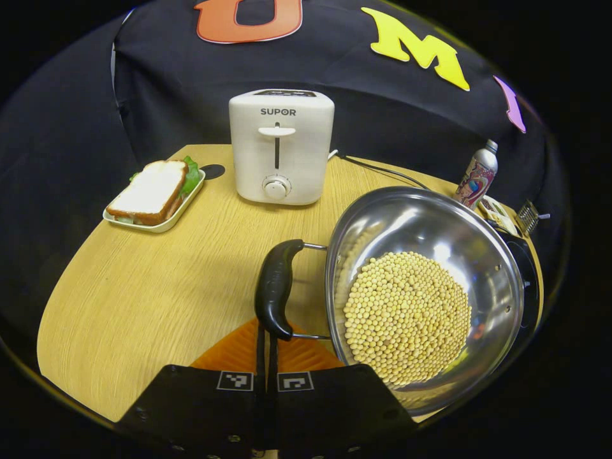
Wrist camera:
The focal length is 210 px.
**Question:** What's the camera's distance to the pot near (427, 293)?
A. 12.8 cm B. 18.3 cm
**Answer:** B.

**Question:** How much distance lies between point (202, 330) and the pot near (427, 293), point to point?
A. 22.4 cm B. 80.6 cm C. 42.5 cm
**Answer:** A.

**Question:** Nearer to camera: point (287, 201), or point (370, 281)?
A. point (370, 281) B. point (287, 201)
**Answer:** A.

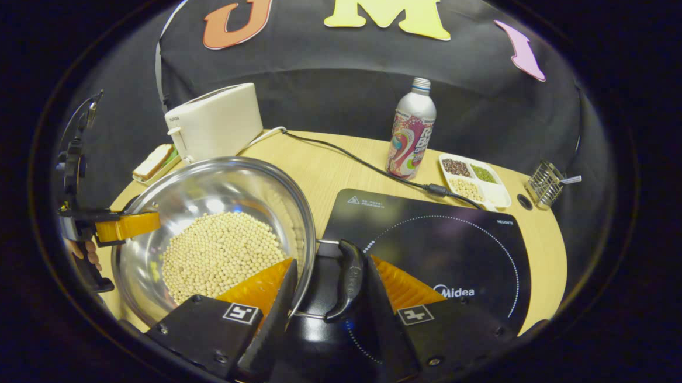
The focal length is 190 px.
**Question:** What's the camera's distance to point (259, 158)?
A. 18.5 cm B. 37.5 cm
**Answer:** B.

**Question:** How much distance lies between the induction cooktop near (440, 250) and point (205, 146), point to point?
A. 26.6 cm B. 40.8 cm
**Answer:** B.

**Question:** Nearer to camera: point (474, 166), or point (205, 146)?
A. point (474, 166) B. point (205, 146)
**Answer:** B.

